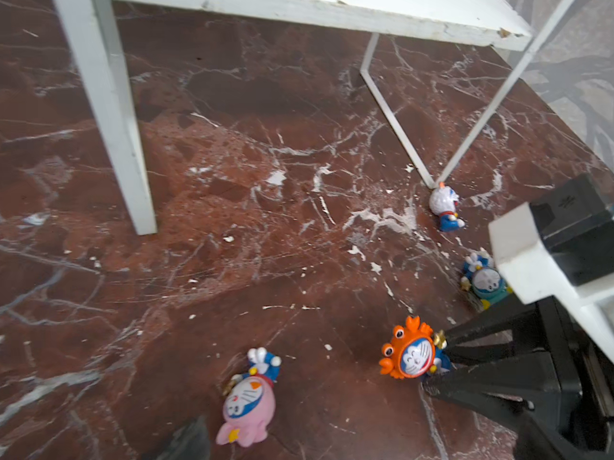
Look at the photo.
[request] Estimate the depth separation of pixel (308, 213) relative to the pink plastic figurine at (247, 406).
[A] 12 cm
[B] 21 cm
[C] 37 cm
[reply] A
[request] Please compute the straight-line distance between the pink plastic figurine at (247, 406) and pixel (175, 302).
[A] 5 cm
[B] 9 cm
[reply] B
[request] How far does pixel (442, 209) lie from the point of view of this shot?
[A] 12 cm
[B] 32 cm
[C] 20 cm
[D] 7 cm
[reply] B
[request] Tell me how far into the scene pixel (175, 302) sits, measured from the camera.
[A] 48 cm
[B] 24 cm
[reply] B
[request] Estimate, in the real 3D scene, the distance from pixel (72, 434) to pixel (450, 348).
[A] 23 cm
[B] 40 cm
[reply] A
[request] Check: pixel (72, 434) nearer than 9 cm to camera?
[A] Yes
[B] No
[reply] B
